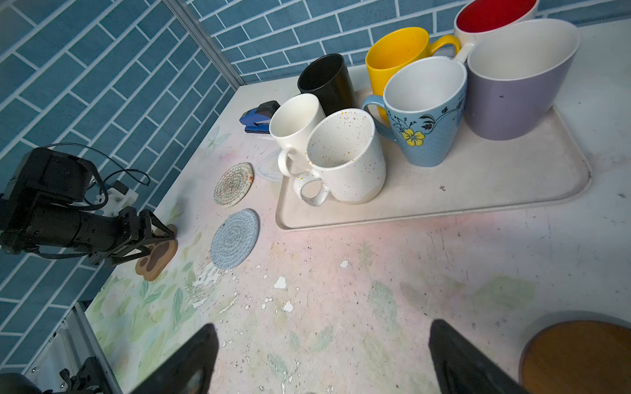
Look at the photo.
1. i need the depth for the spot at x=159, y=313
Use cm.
40.4 cm.
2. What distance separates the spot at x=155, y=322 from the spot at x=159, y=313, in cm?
1.5 cm.
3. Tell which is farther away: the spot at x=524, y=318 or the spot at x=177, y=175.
The spot at x=177, y=175.
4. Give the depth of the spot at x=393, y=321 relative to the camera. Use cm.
24.1 cm.
